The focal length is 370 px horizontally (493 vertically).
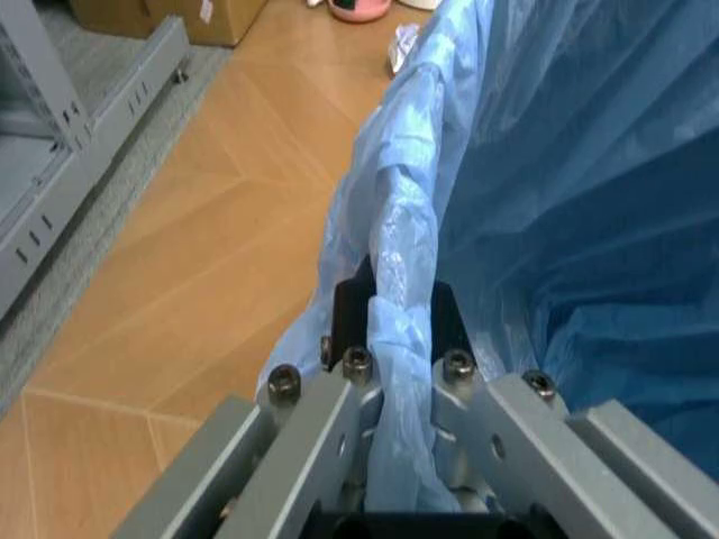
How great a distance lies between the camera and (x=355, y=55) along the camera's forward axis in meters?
1.016

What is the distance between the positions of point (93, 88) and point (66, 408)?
2.338 feet

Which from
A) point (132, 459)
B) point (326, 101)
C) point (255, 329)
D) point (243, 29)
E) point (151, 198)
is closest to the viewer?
point (132, 459)

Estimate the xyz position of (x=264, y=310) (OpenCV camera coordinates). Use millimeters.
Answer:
(-150, 49, 587)

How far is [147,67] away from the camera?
0.824 metres

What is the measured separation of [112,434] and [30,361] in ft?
0.600

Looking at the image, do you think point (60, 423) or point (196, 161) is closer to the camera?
point (60, 423)

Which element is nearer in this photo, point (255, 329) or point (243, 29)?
point (255, 329)

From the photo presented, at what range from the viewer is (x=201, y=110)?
88.4 centimetres

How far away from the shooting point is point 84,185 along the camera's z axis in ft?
2.210

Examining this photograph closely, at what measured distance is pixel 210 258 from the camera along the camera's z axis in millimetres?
644

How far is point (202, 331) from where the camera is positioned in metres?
0.567

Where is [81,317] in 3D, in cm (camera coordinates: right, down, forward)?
(-44.9, 5.8, 58.3)

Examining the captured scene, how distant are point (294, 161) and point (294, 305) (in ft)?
0.958

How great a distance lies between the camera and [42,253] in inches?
23.69

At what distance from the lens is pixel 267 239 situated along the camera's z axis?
26.19 inches

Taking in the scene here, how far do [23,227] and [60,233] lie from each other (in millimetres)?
64

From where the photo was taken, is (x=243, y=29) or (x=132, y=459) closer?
(x=132, y=459)

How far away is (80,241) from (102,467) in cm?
35.7

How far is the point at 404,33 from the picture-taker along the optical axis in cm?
90.4

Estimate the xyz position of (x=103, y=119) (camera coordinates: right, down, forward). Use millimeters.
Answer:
(-503, -223, 712)

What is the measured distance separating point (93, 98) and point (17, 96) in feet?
0.939

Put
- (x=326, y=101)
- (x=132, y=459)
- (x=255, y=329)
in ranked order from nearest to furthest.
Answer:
(x=132, y=459)
(x=255, y=329)
(x=326, y=101)
